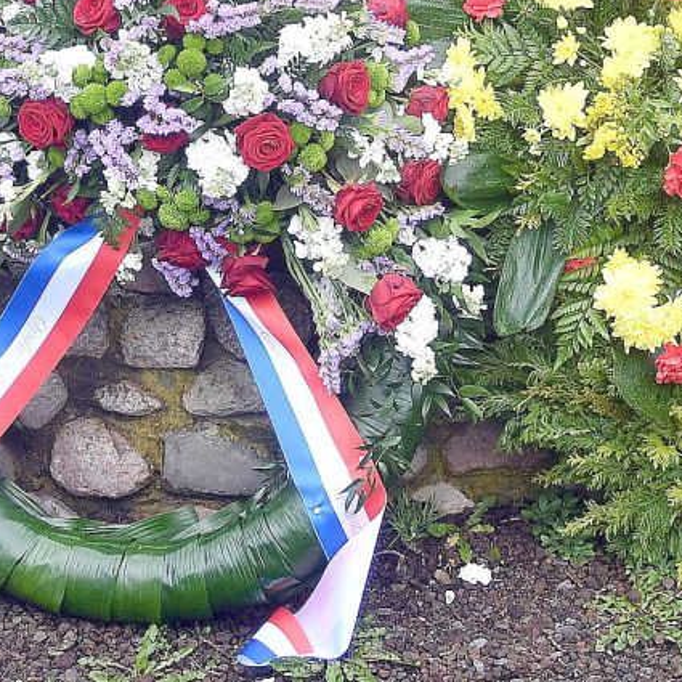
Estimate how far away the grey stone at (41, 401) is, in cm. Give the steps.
Endpoints: (62, 376), (22, 426)
Actual span ≈ 14.6 cm
Apparent span = √((62 - 22)² + (426 - 376)²) = 64 px
Focal length ≈ 1420 px
Depth = focal length × actual span / apparent span = 1420 × 14.6 / 64 = 323.9 cm
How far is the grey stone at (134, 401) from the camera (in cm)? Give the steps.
Endpoints: (94, 394), (165, 405)
Actual span ≈ 16.0 cm
Apparent span = √((165 - 94)² + (405 - 394)²) = 72 px
Depth = focal length × actual span / apparent span = 1420 × 16.0 / 72 = 315.6 cm
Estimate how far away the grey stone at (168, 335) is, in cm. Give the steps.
Endpoints: (119, 335), (206, 335)
Actual span ≈ 19.2 cm
Apparent span = 206 - 119 = 87 px
Depth = focal length × actual span / apparent span = 1420 × 19.2 / 87 = 313.4 cm
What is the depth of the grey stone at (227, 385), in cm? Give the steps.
Endpoints: (180, 399), (261, 399)
Actual span ≈ 17.9 cm
Apparent span = 261 - 180 = 81 px
Depth = focal length × actual span / apparent span = 1420 × 17.9 / 81 = 313.8 cm
